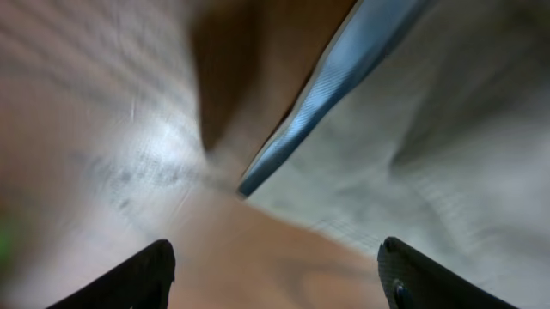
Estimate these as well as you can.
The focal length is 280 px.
### Which is closer: pixel x=357, y=197, pixel x=327, y=87?
[A] pixel x=357, y=197
[B] pixel x=327, y=87
[B] pixel x=327, y=87

### How much more distant from the viewpoint is pixel x=55, y=167 than pixel x=39, y=40?
28 mm

### Work out how far pixel x=365, y=124 is from the camera's viewpoint.
[A] 109 mm
[B] 34 mm
[C] 61 mm
[D] 195 mm
[A] 109 mm

### I want to know how far pixel x=42, y=146 is from the camera.
[A] 73 mm
[B] 105 mm
[B] 105 mm

